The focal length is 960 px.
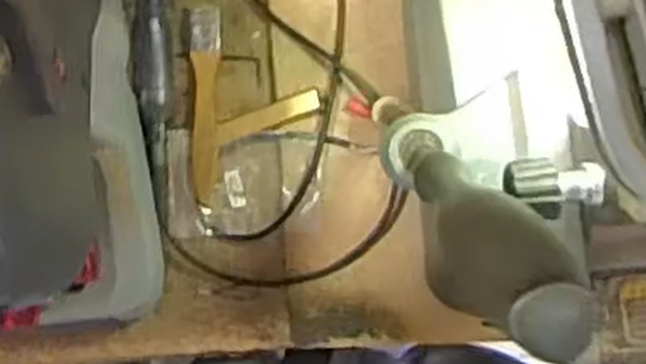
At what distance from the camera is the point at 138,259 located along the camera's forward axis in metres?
0.60

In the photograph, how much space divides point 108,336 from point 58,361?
0.04 m

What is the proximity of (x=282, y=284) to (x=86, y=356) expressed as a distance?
0.479 ft

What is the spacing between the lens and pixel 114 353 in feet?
2.16

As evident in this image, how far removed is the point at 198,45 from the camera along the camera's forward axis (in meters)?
0.63

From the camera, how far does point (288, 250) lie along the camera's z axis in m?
0.64

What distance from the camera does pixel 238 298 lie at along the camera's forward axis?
0.65m

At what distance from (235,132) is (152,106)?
5.8cm

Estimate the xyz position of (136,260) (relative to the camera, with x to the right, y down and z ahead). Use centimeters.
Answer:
(-11.8, 5.0, 60.2)

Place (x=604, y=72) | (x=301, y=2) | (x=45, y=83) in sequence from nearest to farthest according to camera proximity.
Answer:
(x=604, y=72), (x=45, y=83), (x=301, y=2)

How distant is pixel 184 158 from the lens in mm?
636

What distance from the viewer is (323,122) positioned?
0.64 m

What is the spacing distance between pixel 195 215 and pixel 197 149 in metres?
0.04

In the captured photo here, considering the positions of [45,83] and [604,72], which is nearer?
[604,72]

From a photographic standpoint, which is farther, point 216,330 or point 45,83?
point 216,330

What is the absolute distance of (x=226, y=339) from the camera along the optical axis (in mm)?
647

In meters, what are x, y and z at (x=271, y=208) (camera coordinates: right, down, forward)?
(-0.035, 0.017, 0.643)

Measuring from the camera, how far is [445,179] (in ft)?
1.45

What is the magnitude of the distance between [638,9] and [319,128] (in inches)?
13.73

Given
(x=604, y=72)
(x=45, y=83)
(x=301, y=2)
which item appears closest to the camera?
(x=604, y=72)

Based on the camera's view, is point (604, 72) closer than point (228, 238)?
Yes

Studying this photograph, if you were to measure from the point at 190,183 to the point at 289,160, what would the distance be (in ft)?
0.22

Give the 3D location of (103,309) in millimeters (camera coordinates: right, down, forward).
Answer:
(-140, 81, 605)
